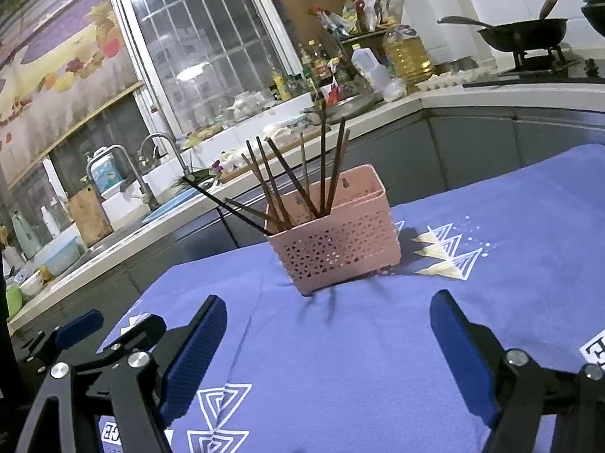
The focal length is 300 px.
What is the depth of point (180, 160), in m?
1.13
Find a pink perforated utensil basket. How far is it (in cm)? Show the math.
Pixel: (343, 245)
Endpoints: (274, 251), (390, 211)
Size in pixels = √((390 − 274)² + (251 − 211)²) = 123 px
Physical size ≈ 15.6 cm
Depth = focal length × physical size ÷ size in pixels = 300 × 15.6 ÷ 123 = 38.0 cm
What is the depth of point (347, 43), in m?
1.17
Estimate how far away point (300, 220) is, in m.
0.46
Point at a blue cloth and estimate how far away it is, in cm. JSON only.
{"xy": [329, 407], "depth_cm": 24.8}
